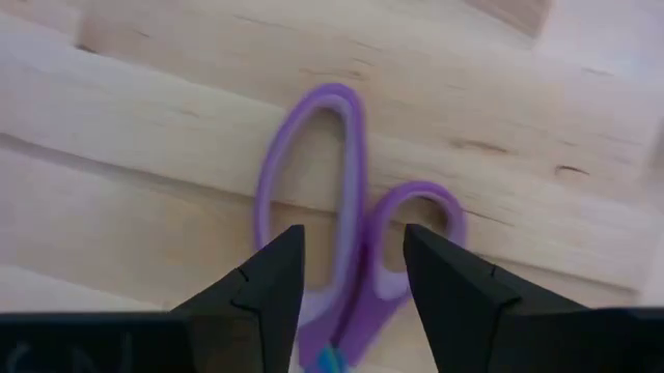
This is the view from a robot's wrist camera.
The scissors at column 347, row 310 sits 1.1 inches from the gripper's fingertips.
